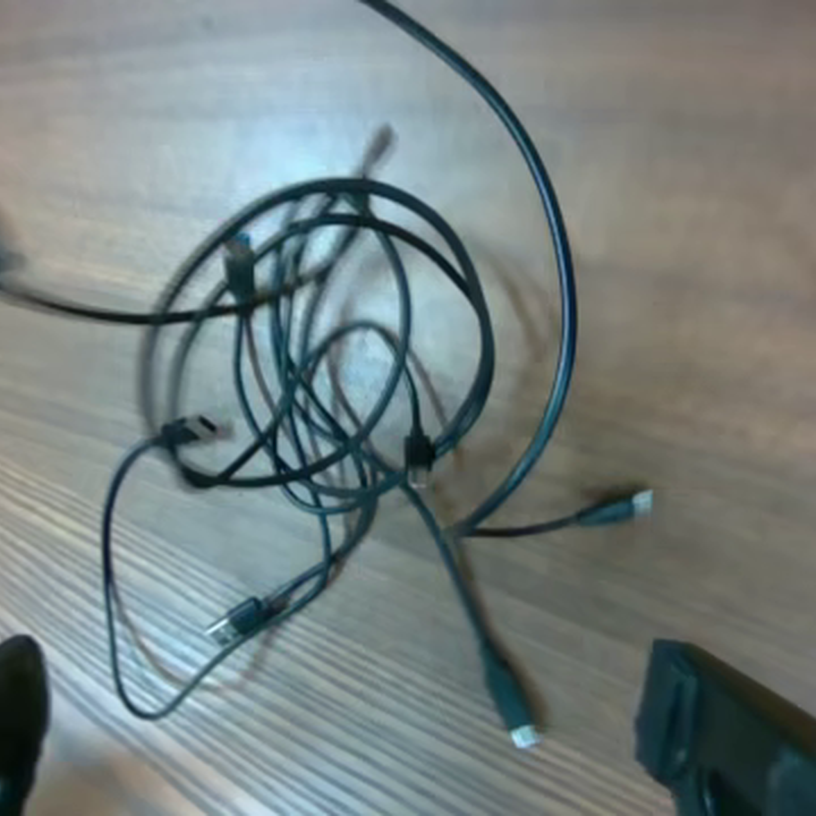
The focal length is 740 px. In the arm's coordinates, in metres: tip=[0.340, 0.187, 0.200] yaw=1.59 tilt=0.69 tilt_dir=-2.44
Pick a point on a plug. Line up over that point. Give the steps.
Plug: pixel (631, 504)
Going straight down, the gripper lands at: (612, 542)
Gap right in the picture ≈ 0.007 m
Gap up in the picture ≈ 0.015 m
Picture right, in the arm's axes = (cos(yaw), sin(yaw)) = (cos(1.59), sin(1.59)) = (-0.019, 1.000)
Picture up, in the arm's axes = (-sin(yaw), cos(yaw)) = (-1.000, -0.019)
Move = gap right · picture right + gap up · picture up = 0.007 · (-0.019, 1.000) + 0.015 · (-1.000, -0.019) = (-0.015, 0.007) m
Goal = tip + move = (0.340, 0.187) + (-0.015, 0.007) = (0.325, 0.194) m
Length of the move = √((-0.015)² + 0.007²) = 0.017 m
Lined up before moving (within 0.02 m)? 0.017 < 0.02, so yes
